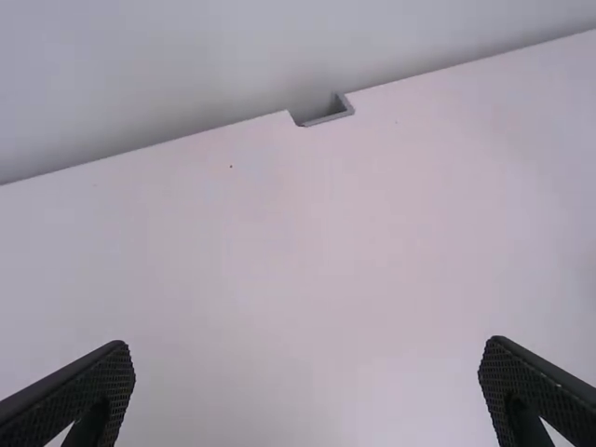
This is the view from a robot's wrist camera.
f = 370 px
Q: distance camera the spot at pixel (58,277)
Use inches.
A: roughly 11.0in
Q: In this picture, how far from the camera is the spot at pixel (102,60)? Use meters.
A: roughly 0.293m
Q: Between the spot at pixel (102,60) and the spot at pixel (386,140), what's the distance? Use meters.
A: roughly 0.262m
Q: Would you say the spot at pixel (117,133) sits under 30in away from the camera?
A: yes
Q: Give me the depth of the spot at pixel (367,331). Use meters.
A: roughly 0.271m
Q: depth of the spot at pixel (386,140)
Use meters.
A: roughly 0.366m
